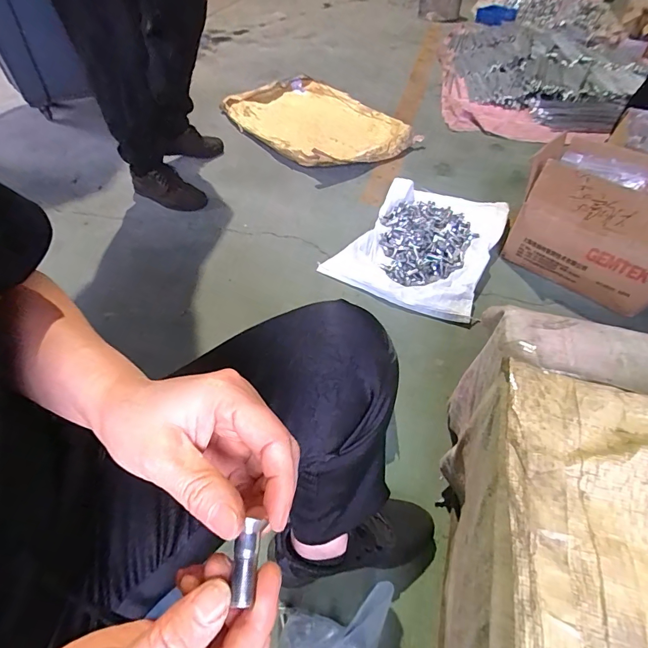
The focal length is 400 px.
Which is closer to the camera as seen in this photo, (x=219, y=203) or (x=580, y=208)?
(x=580, y=208)

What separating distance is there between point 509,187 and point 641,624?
47.54 inches

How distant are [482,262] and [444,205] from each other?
362 millimetres

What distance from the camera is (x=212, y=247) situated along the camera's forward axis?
112.3 cm

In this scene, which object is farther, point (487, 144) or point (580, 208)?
point (487, 144)

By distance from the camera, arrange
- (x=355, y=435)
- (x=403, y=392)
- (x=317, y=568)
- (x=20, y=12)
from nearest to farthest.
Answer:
(x=355, y=435)
(x=317, y=568)
(x=403, y=392)
(x=20, y=12)

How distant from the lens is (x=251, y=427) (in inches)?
7.79

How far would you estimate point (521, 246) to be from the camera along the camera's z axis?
1039mm

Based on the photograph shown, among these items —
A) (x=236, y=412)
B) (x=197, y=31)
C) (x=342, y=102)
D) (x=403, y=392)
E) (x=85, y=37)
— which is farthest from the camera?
(x=342, y=102)

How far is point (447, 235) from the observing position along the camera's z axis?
3.650 feet

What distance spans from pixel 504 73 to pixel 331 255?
5.937ft

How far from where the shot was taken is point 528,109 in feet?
6.054

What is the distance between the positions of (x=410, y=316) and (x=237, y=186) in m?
0.776

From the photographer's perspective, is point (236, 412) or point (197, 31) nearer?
point (236, 412)

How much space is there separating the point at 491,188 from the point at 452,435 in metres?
0.904

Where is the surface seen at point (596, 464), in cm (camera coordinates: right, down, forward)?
(24.5, 12.6, 35.9)

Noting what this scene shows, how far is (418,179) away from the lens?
1.389 m

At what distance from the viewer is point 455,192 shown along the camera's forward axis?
1.317 metres

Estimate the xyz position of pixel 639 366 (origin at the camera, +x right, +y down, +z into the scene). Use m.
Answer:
(0.376, 0.051, 0.476)

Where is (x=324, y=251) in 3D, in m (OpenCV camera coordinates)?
(0.002, -0.199, 1.099)

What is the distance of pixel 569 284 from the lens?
3.345 feet

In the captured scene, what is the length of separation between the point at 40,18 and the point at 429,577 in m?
2.001

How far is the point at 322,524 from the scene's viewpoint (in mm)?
469
